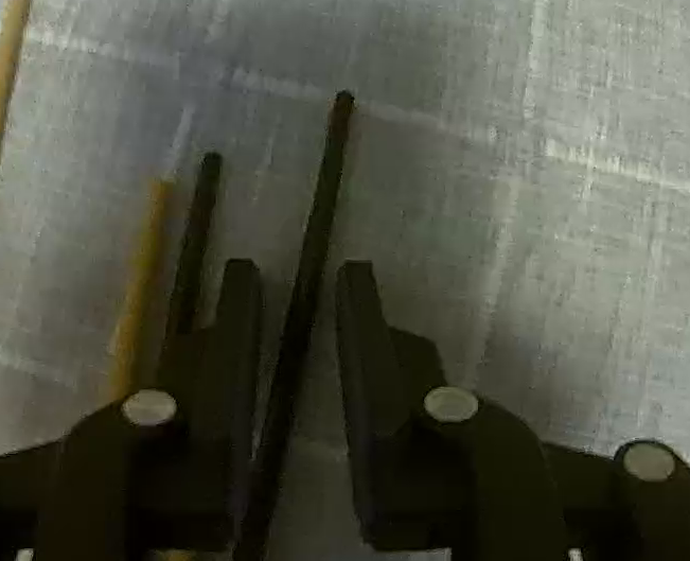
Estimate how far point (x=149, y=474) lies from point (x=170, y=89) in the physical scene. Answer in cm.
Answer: about 8.9 centimetres
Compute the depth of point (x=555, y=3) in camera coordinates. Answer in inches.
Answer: about 5.4 inches
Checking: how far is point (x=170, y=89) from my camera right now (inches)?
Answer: about 5.1 inches
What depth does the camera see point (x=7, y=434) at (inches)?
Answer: about 4.8 inches
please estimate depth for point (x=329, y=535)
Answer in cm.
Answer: about 12.5 centimetres
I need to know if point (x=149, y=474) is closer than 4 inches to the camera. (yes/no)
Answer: yes
